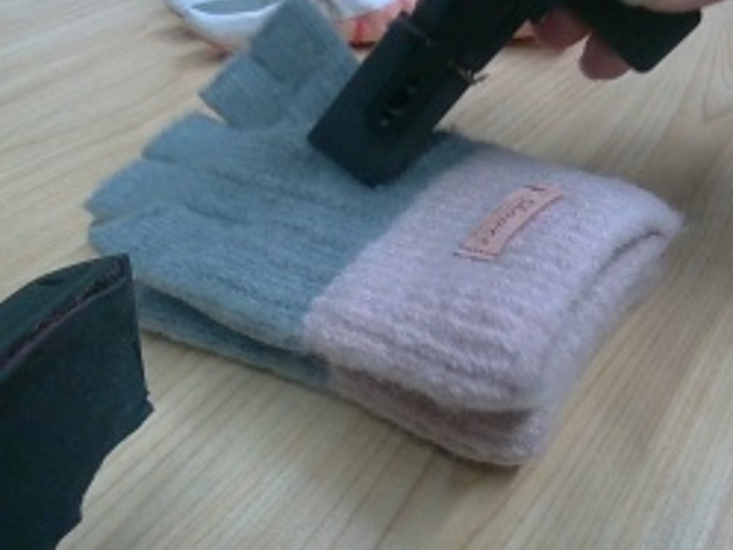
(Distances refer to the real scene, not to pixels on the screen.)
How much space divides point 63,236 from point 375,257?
121mm

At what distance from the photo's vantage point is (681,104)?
25.1cm

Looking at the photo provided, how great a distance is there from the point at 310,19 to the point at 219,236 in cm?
7.4

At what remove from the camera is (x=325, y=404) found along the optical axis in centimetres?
15.4

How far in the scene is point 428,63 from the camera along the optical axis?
0.139m

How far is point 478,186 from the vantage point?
0.153 m

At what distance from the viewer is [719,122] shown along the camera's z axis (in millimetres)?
240

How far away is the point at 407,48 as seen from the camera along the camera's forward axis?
13.9 centimetres

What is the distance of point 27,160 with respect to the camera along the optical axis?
9.86 inches

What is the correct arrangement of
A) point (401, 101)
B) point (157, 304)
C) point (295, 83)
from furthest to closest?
point (295, 83) > point (157, 304) > point (401, 101)

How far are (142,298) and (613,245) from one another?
11.8 cm

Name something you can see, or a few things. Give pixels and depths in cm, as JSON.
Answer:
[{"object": "grey-and-pink knit gloves", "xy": [381, 295], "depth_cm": 13.6}]

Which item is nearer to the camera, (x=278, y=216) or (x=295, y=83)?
(x=278, y=216)

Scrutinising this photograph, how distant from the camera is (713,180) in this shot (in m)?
0.212

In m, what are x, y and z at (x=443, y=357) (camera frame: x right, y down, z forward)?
(0.015, 0.016, 0.124)

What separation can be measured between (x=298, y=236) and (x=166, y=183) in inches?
2.22

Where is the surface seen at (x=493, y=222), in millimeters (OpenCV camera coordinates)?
(28, -12, 142)
